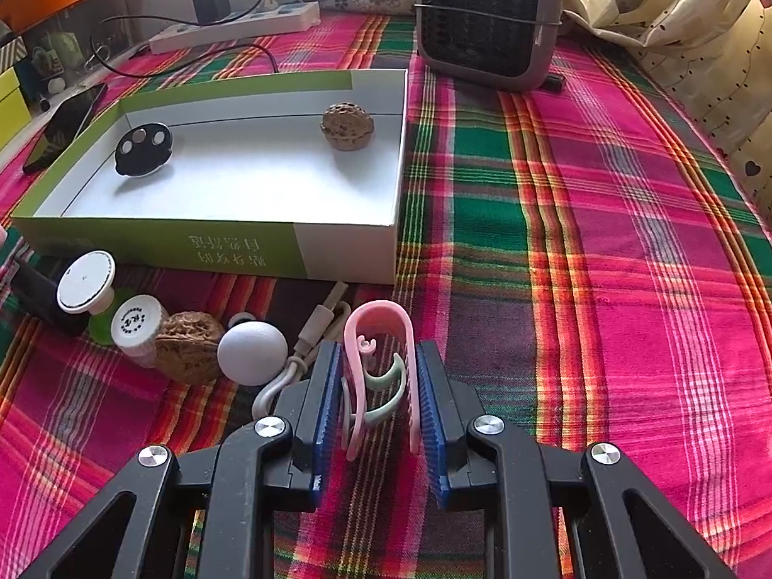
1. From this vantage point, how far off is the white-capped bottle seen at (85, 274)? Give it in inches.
5.4in.
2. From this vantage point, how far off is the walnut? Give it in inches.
8.4in.
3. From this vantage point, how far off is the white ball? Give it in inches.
4.9in.
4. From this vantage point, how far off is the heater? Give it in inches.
9.4in.
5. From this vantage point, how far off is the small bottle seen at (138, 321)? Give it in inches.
5.4in.
